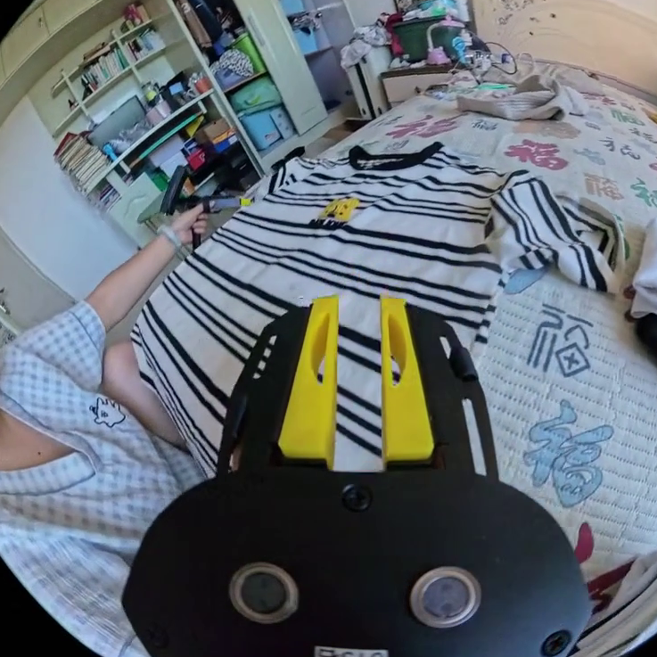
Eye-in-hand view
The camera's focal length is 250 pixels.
Relative to the camera, pixel (x=242, y=126) sits at a depth of 1609 millimeters.
The camera is separated from pixel (x=407, y=352) by 85 millimeters.
Of the two, pixel (x=424, y=106) and pixel (x=269, y=385), the farther is pixel (x=424, y=106).
